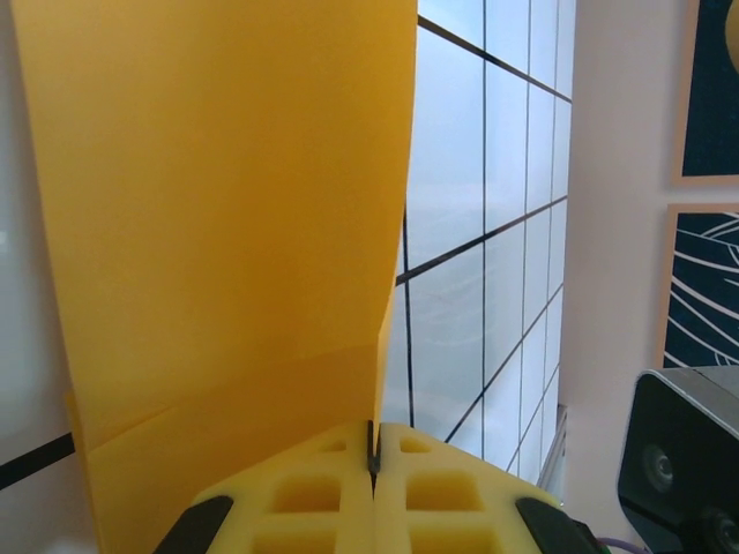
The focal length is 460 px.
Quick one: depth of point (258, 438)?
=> About 10.7 centimeters from the camera.
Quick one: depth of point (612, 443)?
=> About 63.2 centimeters from the camera.
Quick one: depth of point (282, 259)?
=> About 10.9 centimeters from the camera.
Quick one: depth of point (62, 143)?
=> About 7.3 centimeters from the camera.
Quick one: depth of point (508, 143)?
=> About 29.7 centimeters from the camera.
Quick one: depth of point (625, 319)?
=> About 58.5 centimeters from the camera.
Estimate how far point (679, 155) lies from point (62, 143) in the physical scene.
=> Approximately 61.4 centimeters.
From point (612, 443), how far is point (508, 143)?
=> About 52.6 centimeters apart.
